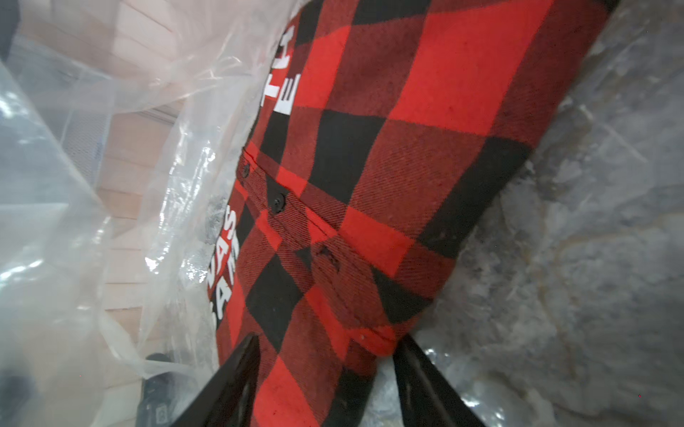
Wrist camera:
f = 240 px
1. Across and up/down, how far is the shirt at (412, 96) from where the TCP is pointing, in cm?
right by 3.1, then up by 8.3
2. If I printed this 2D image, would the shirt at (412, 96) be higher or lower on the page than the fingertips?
higher
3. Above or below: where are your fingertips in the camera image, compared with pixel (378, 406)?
above
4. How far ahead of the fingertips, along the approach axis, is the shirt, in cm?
4.0
